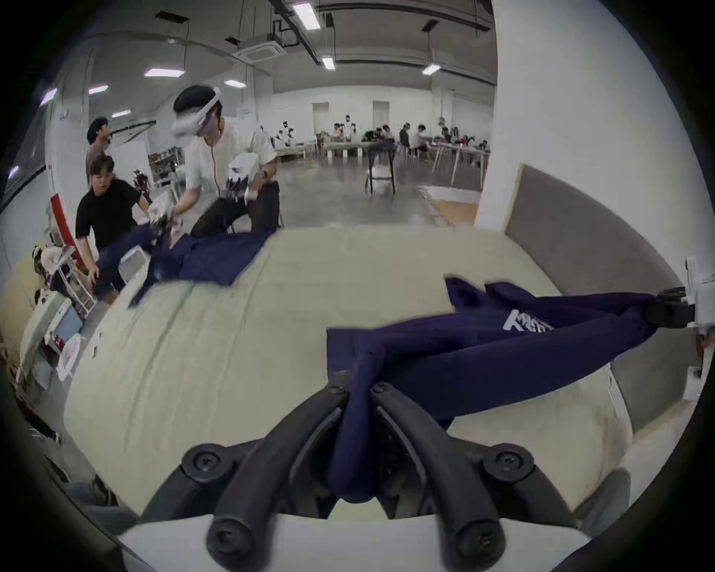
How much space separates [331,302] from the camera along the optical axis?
21.59 inches

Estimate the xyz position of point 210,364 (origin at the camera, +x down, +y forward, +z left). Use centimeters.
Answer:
(18.1, 39.5, 34.2)

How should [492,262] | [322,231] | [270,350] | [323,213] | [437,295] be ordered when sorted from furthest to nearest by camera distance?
[323,213] > [322,231] > [492,262] > [437,295] > [270,350]

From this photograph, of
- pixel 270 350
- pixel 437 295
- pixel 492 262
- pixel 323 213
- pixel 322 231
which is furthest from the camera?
pixel 323 213

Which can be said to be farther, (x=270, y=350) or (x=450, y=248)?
(x=450, y=248)

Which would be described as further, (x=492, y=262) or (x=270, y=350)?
(x=492, y=262)

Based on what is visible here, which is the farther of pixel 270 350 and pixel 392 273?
pixel 392 273

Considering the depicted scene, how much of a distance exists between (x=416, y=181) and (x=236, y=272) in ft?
12.41

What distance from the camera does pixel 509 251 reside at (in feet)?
2.51

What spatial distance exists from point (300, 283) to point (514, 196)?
103.8 centimetres

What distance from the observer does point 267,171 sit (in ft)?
3.07

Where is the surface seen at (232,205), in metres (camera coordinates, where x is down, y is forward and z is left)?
(-0.471, 1.029, 0.725)

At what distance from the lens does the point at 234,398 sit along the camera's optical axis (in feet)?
1.13

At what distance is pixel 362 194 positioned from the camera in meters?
2.87

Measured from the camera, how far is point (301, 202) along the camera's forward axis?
8.862 ft

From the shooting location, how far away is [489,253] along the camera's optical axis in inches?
29.58

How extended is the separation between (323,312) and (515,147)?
130.9cm

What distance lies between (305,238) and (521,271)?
0.87 meters

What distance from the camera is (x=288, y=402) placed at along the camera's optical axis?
0.35 metres

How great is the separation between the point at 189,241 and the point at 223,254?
375 mm

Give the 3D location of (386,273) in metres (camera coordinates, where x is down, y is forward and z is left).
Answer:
(-0.042, 0.645, -0.088)

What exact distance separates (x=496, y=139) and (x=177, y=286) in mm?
1839

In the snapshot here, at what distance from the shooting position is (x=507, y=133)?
81.3 centimetres
